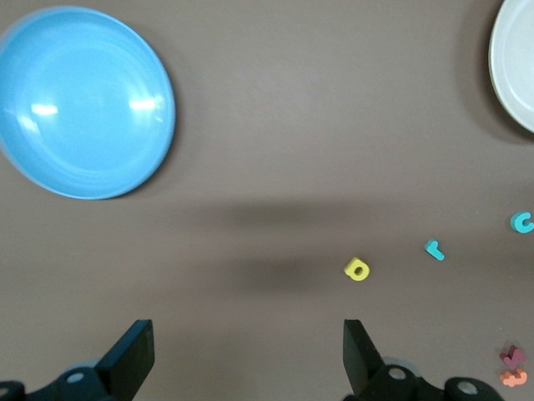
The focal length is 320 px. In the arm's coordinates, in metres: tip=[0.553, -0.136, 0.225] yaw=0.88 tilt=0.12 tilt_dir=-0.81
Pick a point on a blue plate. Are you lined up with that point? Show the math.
Blue plate: pixel (88, 110)
Spot straight below the gripper: (263, 217)
Gap right in the picture ≈ -0.195 m
Gap up in the picture ≈ 0.129 m
Picture right, in the arm's axes = (cos(yaw), sin(yaw)) = (cos(0.88), sin(0.88)) = (0.637, 0.771)
Picture up, in the arm's axes = (-sin(yaw), cos(yaw)) = (-0.771, 0.637)
Move = gap right · picture right + gap up · picture up = -0.195 · (0.637, 0.771) + 0.129 · (-0.771, 0.637) = (-0.224, -0.068) m
Goal = tip + move = (0.553, -0.136) + (-0.224, -0.068) = (0.329, -0.204) m
Length of the move = √((-0.224)² + (-0.068)²) = 0.234 m
Lined up (within 0.02 m)? 0.234 ≥ 0.02, so no
